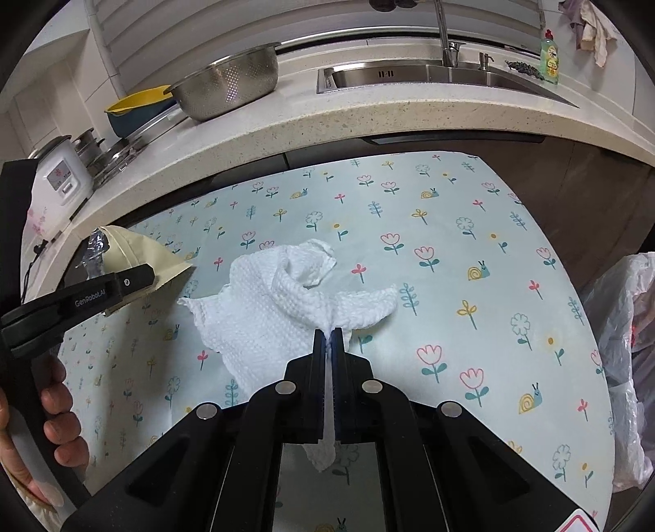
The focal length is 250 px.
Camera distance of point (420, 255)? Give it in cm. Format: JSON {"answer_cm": 18.2}
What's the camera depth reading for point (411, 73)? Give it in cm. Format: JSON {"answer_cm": 54.3}
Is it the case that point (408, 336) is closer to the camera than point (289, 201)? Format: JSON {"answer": true}
